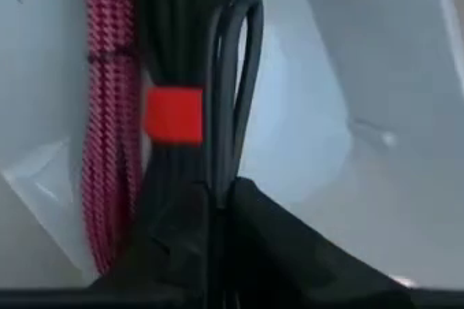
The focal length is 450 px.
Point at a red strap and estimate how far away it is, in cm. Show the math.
Pixel: (174, 104)
Edges: (173, 88), (173, 142)
Size in pixels = 142 - 88 = 54 px
Physical size ≈ 1.6 cm
Depth = focal length * physical size / size in pixels = 450 * 1.6 / 54 = 13.3 cm
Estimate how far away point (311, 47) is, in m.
0.167
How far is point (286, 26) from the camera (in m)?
0.161
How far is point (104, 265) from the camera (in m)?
0.145
